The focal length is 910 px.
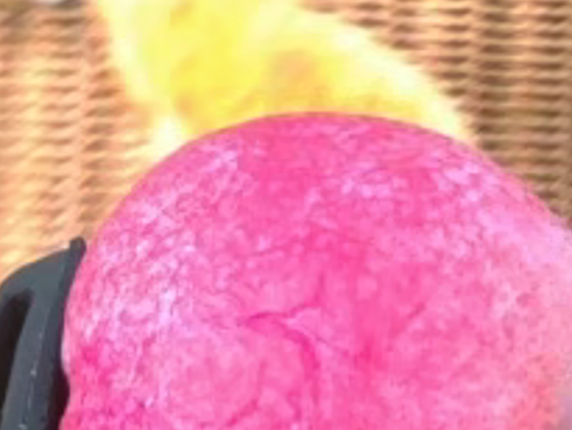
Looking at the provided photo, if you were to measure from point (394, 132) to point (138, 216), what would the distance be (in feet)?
0.107

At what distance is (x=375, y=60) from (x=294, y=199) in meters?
0.120

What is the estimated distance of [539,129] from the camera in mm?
285

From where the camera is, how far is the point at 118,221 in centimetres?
11.0

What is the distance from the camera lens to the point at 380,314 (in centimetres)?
9.3

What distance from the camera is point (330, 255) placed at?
97 mm

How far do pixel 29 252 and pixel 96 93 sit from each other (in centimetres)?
5.0

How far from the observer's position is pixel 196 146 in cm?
11.4

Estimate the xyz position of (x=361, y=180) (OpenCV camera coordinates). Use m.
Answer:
(0.008, -0.004, 0.104)

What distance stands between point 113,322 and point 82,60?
0.180 meters

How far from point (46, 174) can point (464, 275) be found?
0.183 m

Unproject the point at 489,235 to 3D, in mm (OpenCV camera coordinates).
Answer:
(22, 3, 102)

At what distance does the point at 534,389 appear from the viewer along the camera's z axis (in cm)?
9.5

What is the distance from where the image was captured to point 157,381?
0.304 ft

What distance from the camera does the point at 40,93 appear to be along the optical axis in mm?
261

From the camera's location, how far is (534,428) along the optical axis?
0.094m

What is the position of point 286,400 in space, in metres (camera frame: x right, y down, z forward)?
(0.000, 0.019, 0.089)

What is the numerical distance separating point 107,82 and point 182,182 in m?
0.166
